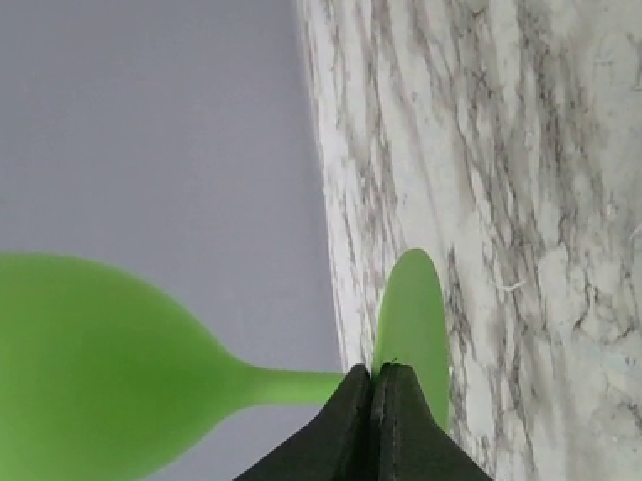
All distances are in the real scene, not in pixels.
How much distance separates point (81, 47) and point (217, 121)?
0.476 feet

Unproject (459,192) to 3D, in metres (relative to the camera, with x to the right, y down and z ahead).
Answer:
(0.083, -0.028, 0.389)

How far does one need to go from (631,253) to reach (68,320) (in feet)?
0.642

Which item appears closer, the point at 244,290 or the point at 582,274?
the point at 582,274

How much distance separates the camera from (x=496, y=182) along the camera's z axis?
0.342 metres

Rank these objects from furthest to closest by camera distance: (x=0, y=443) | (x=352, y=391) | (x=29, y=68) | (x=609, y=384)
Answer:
(x=29, y=68) > (x=609, y=384) > (x=0, y=443) > (x=352, y=391)

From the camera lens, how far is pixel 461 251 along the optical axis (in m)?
0.397

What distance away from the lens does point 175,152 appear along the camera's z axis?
0.731 metres

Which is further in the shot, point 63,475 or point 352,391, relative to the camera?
point 63,475

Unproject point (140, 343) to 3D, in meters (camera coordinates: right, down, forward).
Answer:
(-0.049, 0.029, 0.188)

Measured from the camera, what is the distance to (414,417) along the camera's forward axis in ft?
0.340

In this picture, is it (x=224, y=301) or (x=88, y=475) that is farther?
(x=224, y=301)

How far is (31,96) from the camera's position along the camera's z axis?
0.696 meters

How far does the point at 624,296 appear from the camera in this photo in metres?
0.249

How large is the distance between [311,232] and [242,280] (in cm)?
9.4

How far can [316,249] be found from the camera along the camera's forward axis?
77.3 cm

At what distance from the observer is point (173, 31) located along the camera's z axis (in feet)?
2.369

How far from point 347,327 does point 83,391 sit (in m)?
0.549

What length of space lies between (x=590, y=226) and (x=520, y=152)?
0.063 metres

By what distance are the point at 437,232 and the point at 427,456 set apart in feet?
1.149

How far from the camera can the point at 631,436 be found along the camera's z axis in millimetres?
253

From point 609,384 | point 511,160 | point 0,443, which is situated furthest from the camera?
point 511,160

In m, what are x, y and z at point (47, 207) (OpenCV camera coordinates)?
(-0.271, -0.031, 0.707)
